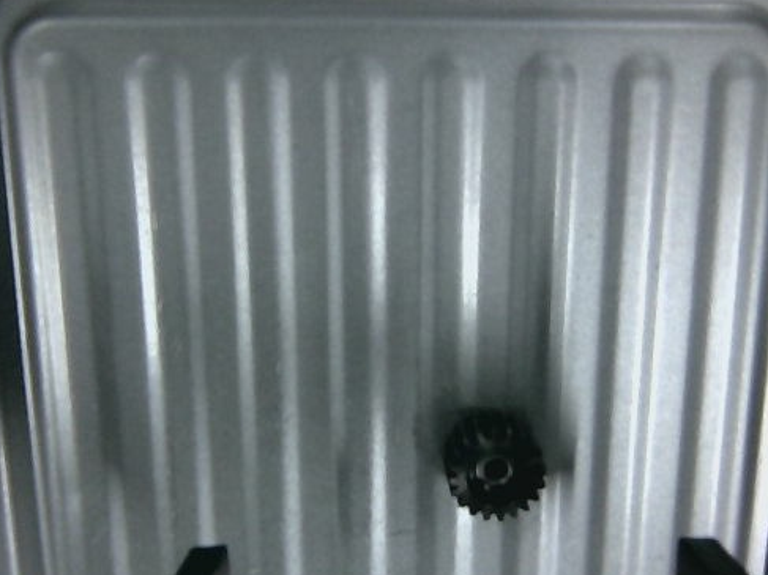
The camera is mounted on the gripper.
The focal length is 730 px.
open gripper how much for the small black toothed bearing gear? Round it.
About 2 cm.
